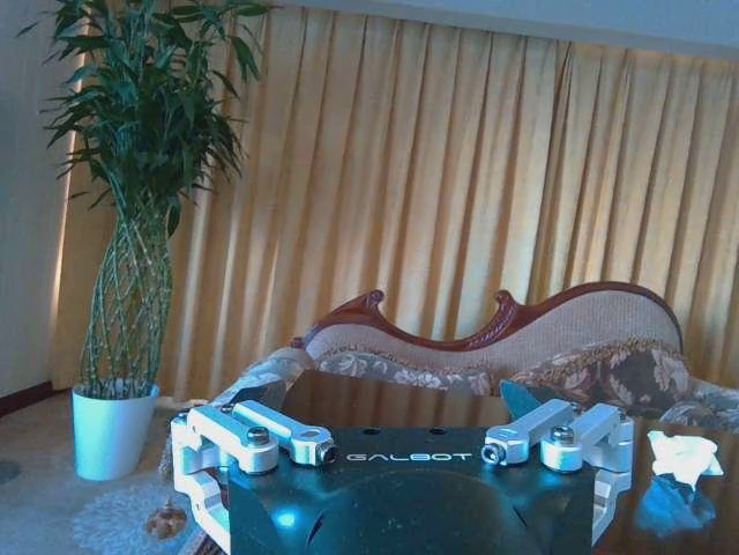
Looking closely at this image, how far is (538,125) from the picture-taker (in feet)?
8.137

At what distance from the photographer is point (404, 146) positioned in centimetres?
251.5

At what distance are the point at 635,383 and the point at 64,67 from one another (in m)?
3.108

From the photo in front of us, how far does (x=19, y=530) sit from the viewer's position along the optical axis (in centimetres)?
150.7

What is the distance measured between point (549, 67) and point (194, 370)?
2.588m

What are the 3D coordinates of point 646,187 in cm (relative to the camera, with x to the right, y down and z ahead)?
(153.2, -52.8, 252.2)

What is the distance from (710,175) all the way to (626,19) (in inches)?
39.73

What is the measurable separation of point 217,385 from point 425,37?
2.244m

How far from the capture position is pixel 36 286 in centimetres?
241.1

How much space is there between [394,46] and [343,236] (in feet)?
3.538

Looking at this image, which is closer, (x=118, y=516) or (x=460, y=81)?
(x=118, y=516)

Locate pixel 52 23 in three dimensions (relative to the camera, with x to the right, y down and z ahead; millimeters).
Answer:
(-1611, -1308, 2288)

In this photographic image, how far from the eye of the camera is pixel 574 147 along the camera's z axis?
8.243 ft

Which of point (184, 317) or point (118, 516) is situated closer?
point (118, 516)

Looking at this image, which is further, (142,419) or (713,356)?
(713,356)

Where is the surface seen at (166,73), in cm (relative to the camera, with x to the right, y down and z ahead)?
(-79.2, -81.0, 175.2)

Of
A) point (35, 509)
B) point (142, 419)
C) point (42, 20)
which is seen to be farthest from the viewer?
point (42, 20)

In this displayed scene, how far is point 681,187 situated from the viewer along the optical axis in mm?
2509

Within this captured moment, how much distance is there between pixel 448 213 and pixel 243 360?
1417mm

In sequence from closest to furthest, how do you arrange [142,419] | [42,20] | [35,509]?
1. [35,509]
2. [142,419]
3. [42,20]

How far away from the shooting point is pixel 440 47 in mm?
2490

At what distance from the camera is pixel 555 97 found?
248.8 centimetres

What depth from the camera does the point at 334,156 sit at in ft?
8.296
